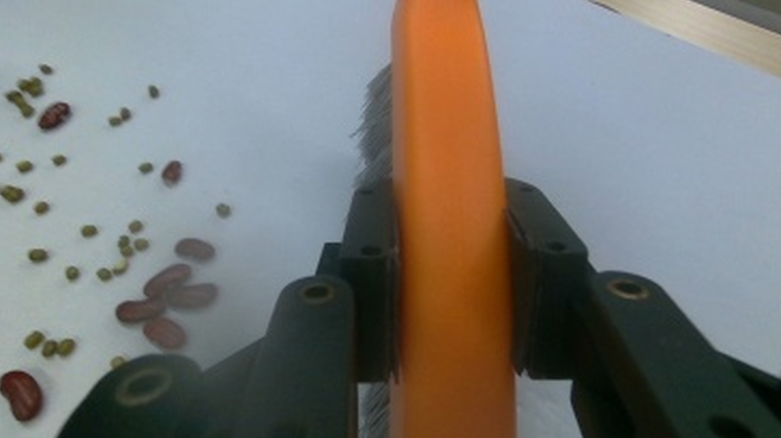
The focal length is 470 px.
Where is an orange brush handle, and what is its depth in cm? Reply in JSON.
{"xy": [453, 391], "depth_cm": 7.7}
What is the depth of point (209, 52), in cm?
24.4
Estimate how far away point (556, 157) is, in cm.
22.6
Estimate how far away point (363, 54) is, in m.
0.256
